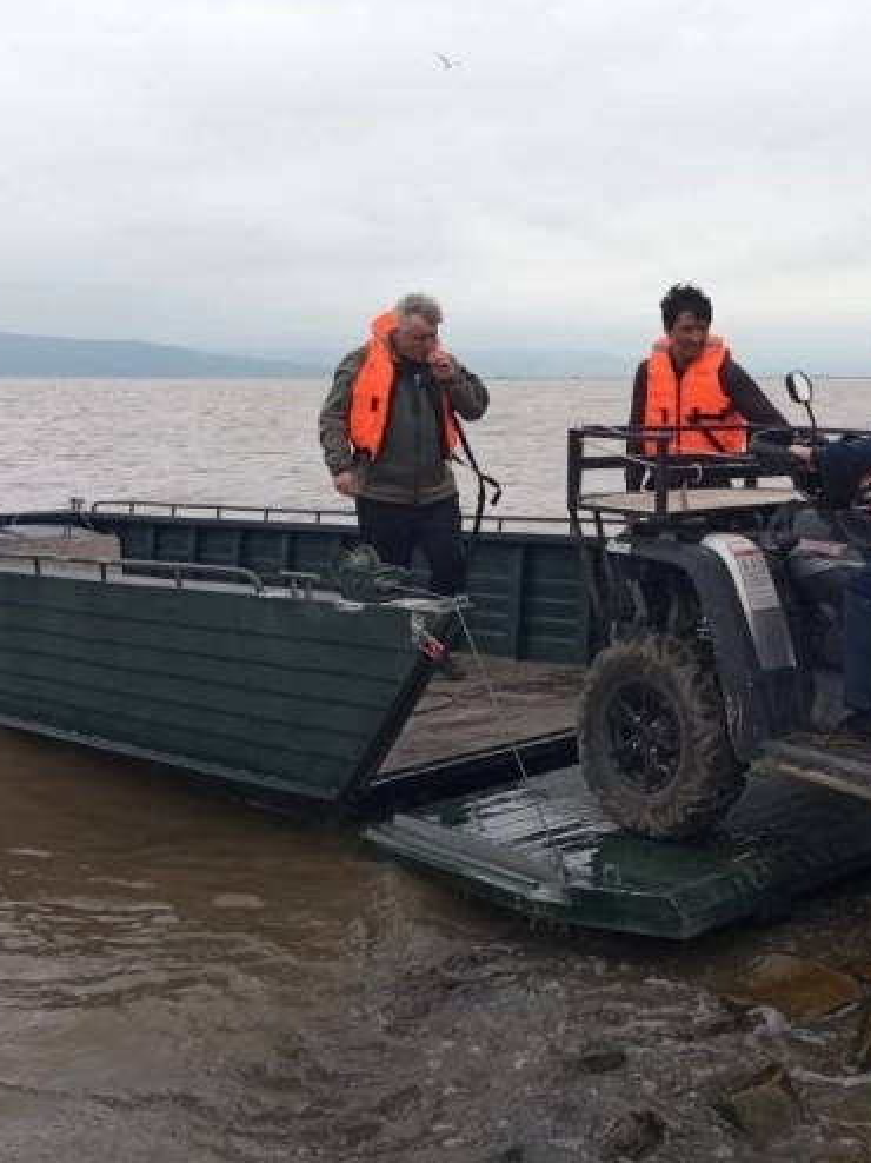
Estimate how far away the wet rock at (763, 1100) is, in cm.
348.2
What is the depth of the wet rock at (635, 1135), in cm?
343.4
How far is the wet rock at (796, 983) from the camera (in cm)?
417.6
